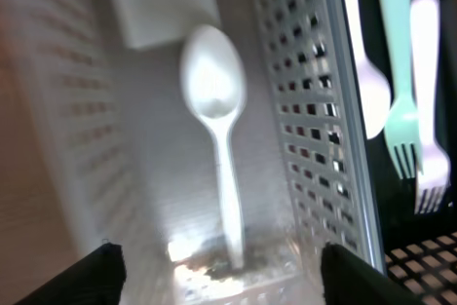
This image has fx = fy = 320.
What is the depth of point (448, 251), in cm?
21.2
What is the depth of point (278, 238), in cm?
23.5
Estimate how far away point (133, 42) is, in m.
0.205
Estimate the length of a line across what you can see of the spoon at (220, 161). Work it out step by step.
Actual span ≈ 16.9 cm
Edge pixels: (207, 26), (231, 264)
Span in pixels = √((231 - 207)² + (264 - 26)²) = 239 px
